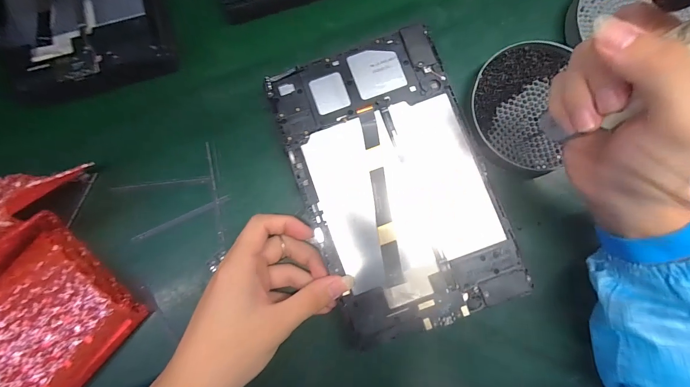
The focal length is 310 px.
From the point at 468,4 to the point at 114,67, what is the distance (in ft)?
1.086

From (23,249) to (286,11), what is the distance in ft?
1.026

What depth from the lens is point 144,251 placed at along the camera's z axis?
0.927ft

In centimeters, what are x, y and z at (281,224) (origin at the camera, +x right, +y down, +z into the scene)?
(-5.2, 2.5, 25.4)

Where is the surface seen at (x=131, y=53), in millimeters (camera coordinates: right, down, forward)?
(-194, -127, 284)

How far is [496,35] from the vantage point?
0.296 m

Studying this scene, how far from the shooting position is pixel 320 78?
10.65 inches

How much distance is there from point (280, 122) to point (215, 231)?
11.4 cm

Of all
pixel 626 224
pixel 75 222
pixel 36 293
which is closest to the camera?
pixel 626 224

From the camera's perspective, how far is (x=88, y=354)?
26.2 centimetres

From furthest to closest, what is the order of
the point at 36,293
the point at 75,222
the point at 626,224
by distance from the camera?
the point at 75,222 → the point at 36,293 → the point at 626,224

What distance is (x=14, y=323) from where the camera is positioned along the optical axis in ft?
0.857

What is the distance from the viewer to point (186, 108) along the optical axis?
288mm

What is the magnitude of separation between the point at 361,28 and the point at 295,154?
13.6 cm

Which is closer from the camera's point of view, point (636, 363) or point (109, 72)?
point (636, 363)

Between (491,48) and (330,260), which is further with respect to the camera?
(491,48)

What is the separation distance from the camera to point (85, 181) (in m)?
0.285

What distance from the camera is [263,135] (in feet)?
0.978

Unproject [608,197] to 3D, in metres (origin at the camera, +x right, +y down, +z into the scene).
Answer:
(0.168, 0.003, 0.199)

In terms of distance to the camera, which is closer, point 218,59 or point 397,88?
point 397,88

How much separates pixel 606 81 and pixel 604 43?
0.021 meters

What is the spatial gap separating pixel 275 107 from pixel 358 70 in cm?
7.8

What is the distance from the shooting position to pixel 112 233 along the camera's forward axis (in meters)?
0.289
